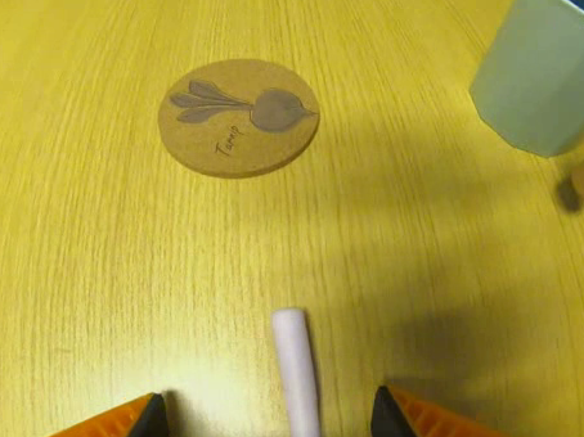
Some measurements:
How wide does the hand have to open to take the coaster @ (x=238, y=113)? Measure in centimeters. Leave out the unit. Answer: 8.1
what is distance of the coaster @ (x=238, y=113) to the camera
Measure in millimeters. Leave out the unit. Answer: 195
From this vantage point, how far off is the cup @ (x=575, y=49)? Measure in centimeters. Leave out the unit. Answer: 11.4
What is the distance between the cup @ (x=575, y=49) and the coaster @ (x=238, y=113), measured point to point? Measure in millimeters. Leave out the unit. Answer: 160
